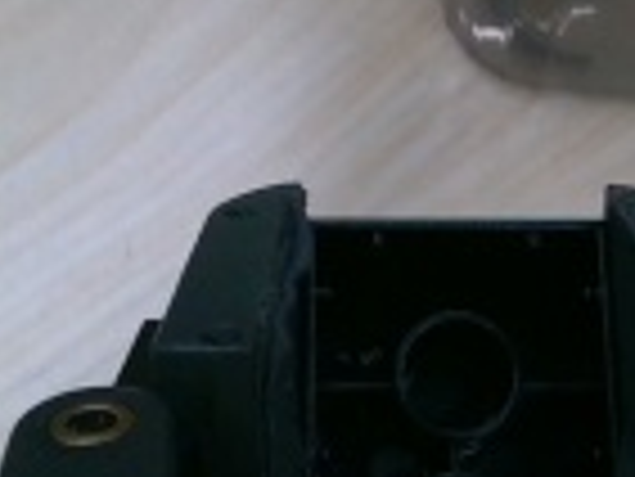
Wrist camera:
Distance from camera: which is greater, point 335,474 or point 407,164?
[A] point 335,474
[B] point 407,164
B
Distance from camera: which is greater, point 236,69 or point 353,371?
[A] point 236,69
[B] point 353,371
A
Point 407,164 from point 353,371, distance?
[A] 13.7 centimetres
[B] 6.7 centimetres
A
